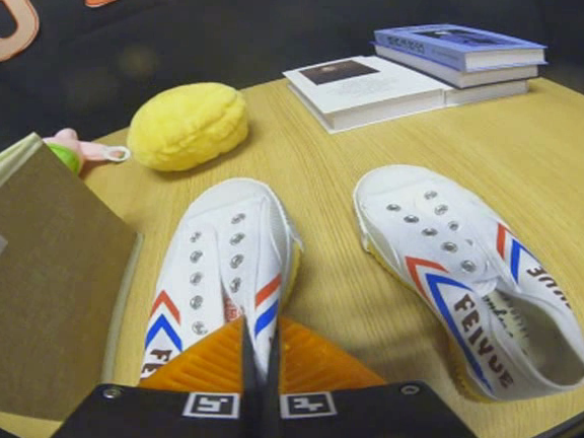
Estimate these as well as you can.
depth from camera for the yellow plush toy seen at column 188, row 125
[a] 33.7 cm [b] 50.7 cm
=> [a] 33.7 cm
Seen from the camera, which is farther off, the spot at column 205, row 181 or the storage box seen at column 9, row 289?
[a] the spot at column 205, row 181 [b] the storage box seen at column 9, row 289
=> [a] the spot at column 205, row 181
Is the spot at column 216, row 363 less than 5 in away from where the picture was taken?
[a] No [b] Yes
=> [b] Yes
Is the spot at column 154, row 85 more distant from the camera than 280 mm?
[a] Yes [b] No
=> [a] Yes
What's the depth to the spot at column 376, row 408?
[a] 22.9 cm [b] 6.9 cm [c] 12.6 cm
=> [b] 6.9 cm
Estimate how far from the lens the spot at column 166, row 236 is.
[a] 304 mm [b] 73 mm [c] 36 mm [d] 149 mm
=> [a] 304 mm
